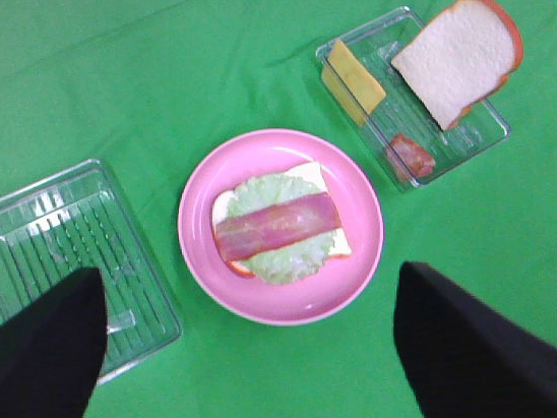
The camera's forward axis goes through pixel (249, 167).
Tell me the coordinates of the bread slice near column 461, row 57 in the camera's frame of reference, where the axes are x right, y up, z backward, in mm.
Answer: [230, 119, -546]
